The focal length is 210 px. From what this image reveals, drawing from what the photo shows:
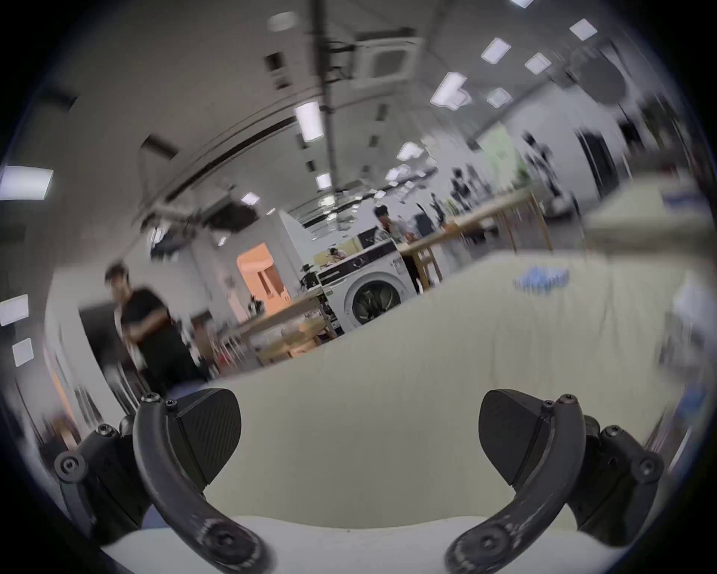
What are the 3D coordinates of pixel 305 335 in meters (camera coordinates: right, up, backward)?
(-0.444, -0.409, -1.721)

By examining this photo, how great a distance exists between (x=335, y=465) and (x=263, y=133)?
455.0 cm

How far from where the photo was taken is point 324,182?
7172 mm

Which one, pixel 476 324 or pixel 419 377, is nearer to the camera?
pixel 419 377

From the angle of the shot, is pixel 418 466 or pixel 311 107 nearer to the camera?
pixel 418 466

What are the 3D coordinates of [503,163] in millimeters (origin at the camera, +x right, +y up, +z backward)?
(3343, 2846, -3616)

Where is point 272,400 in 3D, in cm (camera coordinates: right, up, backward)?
(-27.8, -36.6, -58.9)

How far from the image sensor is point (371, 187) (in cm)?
827.5

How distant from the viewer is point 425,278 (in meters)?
1.579

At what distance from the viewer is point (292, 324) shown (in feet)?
6.804

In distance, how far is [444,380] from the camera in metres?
0.405

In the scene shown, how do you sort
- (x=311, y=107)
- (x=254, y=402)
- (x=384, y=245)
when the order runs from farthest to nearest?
(x=311, y=107) → (x=384, y=245) → (x=254, y=402)

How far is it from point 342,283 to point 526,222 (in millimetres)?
4505

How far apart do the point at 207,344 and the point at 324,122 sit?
17.976 feet

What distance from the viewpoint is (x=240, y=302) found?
6.095 m

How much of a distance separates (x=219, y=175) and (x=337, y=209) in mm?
4844

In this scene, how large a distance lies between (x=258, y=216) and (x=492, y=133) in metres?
6.939

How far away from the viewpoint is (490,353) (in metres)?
0.404

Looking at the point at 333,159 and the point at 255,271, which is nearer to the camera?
the point at 333,159

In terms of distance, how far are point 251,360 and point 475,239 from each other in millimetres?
4736

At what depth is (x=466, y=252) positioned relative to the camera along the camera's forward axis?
4.142 meters

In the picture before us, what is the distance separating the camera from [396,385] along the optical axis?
46.3cm

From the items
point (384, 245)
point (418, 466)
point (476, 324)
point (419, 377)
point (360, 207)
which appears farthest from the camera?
point (360, 207)
